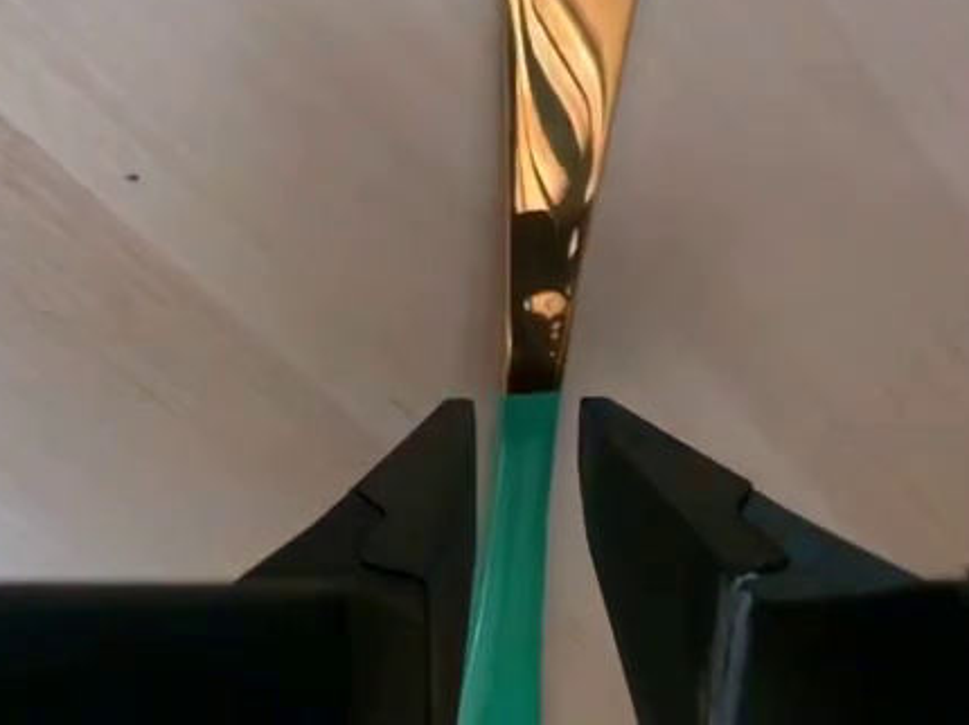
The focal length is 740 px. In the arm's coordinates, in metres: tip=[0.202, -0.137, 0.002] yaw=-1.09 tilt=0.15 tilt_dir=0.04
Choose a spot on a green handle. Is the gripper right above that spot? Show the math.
Green handle: pixel (512, 568)
Going straight down, the gripper lands at: (514, 414)
Gap right in the picture ≈ 0.001 m
Gap up in the picture ≈ -0.029 m
Picture right, in the arm's axes = (cos(yaw), sin(yaw)) = (cos(-1.09), sin(-1.09)) = (0.462, -0.887)
Picture up, in the arm's axes = (-sin(yaw), cos(yaw)) = (0.887, 0.462)
Move = gap right * picture right + gap up * picture up = 0.001 * (0.462, -0.887) + (-0.029) * (0.887, 0.462) = (-0.025, -0.014) m
Target = tip + move = (0.202, -0.137) + (-0.025, -0.014) = (0.177, -0.151) m
Length of the move = sqrt((-0.025)^2 + (-0.014)^2) = 0.029 m
Lined up (within 0.02 m)? 0.029 >= 0.02, so no
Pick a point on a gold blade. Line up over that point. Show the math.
Gold blade: pixel (562, 70)
Going straight down, the gripper lands at: (514, 414)
Gap right in the picture ≈ 0.006 m
Gap up in the picture ≈ 0.053 m
Picture right, in the arm's axes = (cos(yaw), sin(yaw)) = (cos(-1.09), sin(-1.09)) = (0.462, -0.887)
Picture up, in the arm's axes = (-sin(yaw), cos(yaw)) = (0.887, 0.462)
Move = gap right * picture right + gap up * picture up = 0.006 * (0.462, -0.887) + 0.053 * (0.887, 0.462) = (0.050, 0.019) m
Target = tip + move = (0.202, -0.137) + (0.050, 0.019) = (0.252, -0.118) m
Length of the move = sqrt(0.050^2 + 0.019^2) = 0.053 m
Lined up before the move (within 0.02 m)? 0.053 >= 0.02, so no
